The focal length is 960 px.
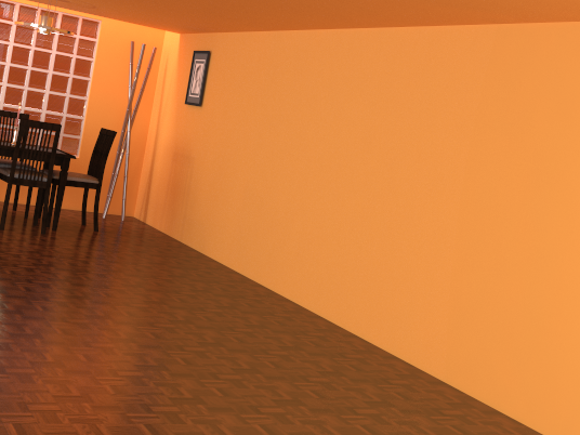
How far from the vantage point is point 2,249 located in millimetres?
6144

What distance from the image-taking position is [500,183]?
432cm

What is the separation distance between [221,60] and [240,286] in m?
2.14

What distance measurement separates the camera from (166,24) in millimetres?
7789

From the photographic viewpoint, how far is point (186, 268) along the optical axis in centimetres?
658

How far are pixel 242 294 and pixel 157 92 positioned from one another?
346 cm

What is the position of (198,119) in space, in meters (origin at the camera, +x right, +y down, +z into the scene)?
(-0.74, -0.80, 7.85)

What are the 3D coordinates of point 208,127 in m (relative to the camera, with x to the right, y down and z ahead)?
(-0.64, -0.72, 7.63)

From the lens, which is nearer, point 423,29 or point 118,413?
point 118,413

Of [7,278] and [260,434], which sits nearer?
[260,434]

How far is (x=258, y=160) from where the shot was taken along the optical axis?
671 centimetres

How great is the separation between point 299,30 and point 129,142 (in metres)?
2.72

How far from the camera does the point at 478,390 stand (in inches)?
170

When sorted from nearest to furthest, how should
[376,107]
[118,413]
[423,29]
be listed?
1. [118,413]
2. [423,29]
3. [376,107]

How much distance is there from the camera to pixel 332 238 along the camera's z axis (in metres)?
5.65

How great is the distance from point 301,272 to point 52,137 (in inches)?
141

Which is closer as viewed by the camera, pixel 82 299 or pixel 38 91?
pixel 82 299

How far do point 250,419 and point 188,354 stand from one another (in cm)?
85

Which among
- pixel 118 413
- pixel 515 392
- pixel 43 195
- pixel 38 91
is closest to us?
pixel 118 413

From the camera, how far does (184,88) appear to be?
8236 mm

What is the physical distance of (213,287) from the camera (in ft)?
19.8

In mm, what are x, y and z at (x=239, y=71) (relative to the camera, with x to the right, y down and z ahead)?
(-376, -1093, 7197)

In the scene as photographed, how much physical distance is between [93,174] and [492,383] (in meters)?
4.45
